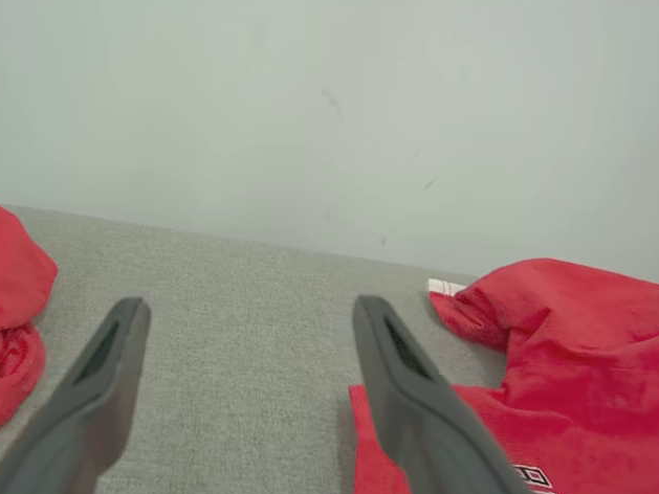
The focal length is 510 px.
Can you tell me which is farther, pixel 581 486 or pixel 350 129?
pixel 350 129

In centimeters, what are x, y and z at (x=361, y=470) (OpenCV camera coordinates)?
(1.4, 9.5, 21.7)

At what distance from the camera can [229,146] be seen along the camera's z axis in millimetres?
650

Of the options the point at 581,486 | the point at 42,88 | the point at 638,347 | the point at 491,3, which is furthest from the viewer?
the point at 491,3

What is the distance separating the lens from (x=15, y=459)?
6.2 centimetres

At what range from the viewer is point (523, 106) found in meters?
0.72

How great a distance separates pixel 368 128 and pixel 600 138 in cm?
32.2

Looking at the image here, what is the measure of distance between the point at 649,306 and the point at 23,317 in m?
0.36

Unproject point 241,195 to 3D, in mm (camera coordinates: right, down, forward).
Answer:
(-117, -69, 681)

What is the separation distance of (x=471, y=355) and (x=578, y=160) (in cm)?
52.9

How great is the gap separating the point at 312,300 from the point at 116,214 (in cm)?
41.3

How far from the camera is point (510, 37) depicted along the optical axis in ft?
2.22

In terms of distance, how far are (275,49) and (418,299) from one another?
1.233 feet

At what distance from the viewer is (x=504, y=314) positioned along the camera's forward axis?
33.2 cm

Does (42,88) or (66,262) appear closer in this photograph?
(66,262)

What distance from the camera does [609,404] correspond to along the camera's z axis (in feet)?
0.93

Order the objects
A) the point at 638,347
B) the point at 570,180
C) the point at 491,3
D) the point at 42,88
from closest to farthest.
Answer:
the point at 638,347, the point at 42,88, the point at 491,3, the point at 570,180

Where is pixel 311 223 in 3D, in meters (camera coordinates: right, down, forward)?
(-0.025, -0.032, 0.719)

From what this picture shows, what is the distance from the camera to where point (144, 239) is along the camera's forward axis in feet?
1.21

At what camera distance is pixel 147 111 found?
61.1 cm

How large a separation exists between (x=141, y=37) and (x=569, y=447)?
569mm

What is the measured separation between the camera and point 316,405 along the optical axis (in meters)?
0.26

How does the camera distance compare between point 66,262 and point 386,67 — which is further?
point 386,67
